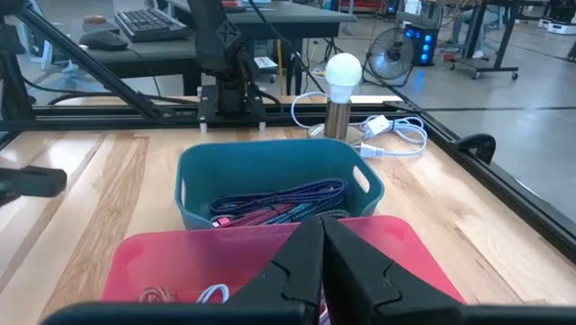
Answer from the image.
From the camera, how far is the spot at (204, 34)?
[A] 99.4 cm [B] 56.5 cm
B
Can you see whether the spot at (563, 34) or the spot at (89, 141) is farther from the camera?
[A] the spot at (563, 34) [B] the spot at (89, 141)
A
Range to the spot at (415, 20)?
[A] 399.8 cm [B] 213.8 cm
A
